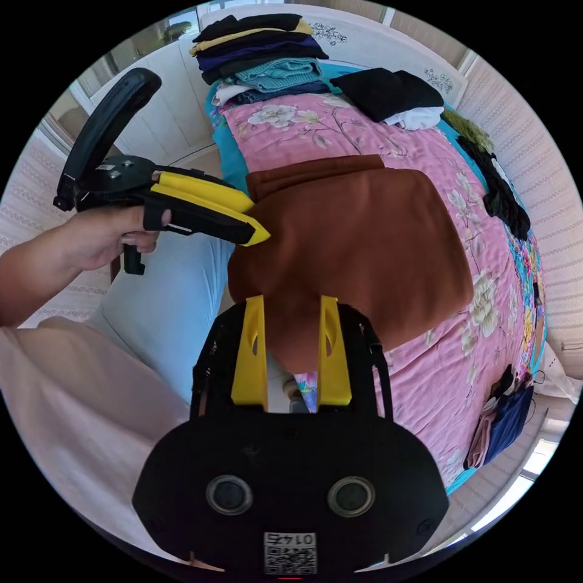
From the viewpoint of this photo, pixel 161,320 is 23.6 cm away.
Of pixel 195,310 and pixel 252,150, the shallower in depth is pixel 195,310.
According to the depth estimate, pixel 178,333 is 25.6 cm from the camera.
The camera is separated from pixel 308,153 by 31.7 cm.
